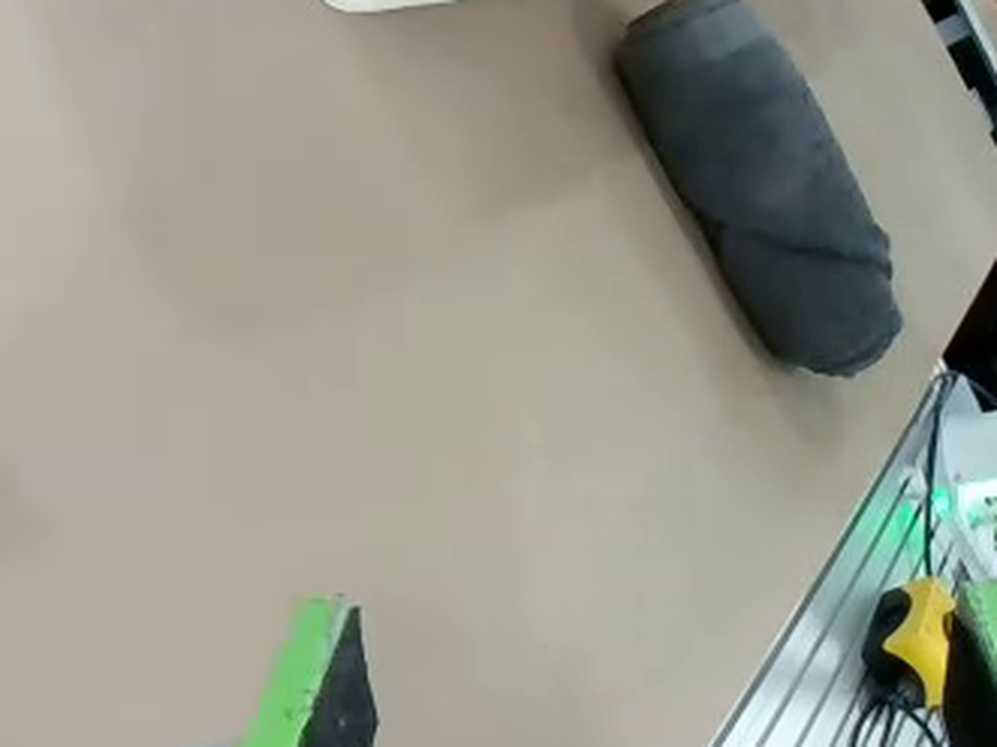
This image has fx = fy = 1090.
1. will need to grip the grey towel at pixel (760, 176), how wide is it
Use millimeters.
I'd put it at 83 mm.
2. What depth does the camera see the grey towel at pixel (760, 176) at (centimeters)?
Roughly 51.9 cm from the viewpoint.
